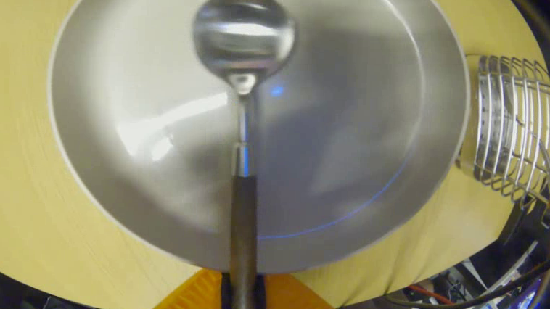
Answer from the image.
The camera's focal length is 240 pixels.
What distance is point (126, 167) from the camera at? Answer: In camera coordinates, point (126, 167) has a depth of 10.5 centimetres.
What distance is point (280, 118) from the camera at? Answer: In camera coordinates, point (280, 118) has a depth of 12.1 centimetres.
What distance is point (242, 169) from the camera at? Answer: In camera coordinates, point (242, 169) has a depth of 10.8 centimetres.
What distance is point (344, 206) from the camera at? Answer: In camera coordinates, point (344, 206) has a depth of 13.1 centimetres.
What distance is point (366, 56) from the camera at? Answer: In camera coordinates, point (366, 56) has a depth of 11.5 centimetres.
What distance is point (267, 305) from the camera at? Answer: In camera coordinates, point (267, 305) has a depth of 8.4 centimetres.
